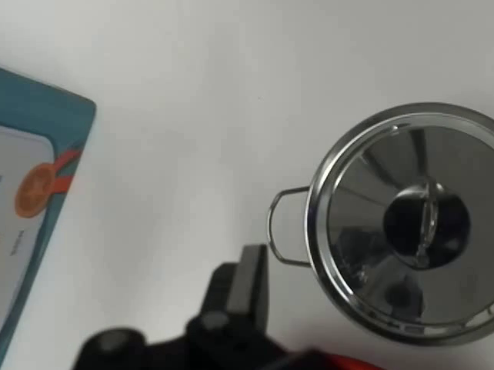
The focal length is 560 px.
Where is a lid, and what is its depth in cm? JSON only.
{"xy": [431, 207], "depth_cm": 23.6}
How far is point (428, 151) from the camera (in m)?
0.232
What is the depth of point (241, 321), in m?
0.117
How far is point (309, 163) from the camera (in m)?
0.302
